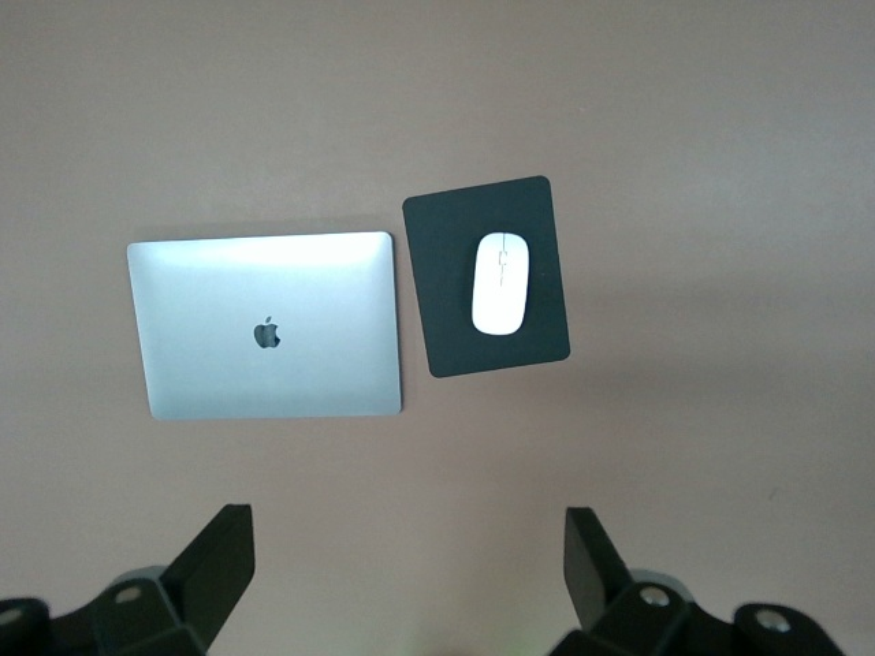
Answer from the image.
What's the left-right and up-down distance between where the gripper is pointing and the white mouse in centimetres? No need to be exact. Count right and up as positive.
[7, 11]
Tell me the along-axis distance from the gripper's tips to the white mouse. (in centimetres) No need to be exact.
42
